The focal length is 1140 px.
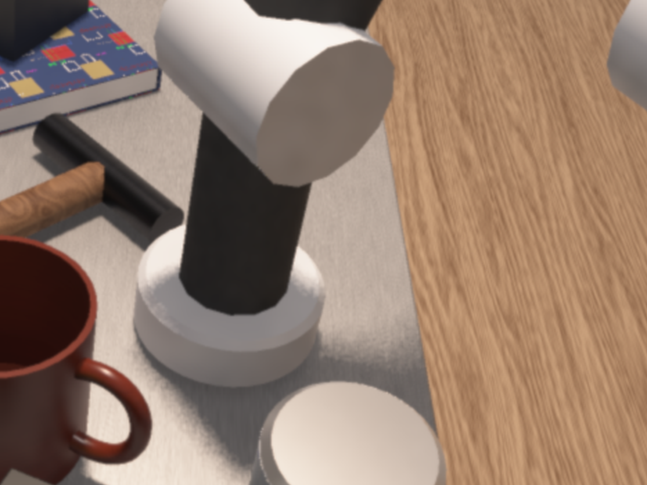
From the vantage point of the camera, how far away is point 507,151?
218.4 centimetres

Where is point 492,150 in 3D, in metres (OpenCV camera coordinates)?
(0.323, -0.176, 2.177)

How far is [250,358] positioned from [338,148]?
0.12m

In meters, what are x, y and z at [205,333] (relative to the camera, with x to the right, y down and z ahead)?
(-0.059, 0.046, 0.577)

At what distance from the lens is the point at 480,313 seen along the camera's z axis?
1.82 metres

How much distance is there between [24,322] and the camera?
0.56 meters

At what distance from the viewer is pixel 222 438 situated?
22.60 inches

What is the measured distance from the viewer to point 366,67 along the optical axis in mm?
500

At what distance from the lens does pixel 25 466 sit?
1.669 feet

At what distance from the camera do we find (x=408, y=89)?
2284mm

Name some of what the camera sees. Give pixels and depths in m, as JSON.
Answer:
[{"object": "hammer", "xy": [7, 216], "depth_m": 0.631}, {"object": "mug", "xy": [0, 330], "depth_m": 0.563}]

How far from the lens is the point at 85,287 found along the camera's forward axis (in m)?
0.52
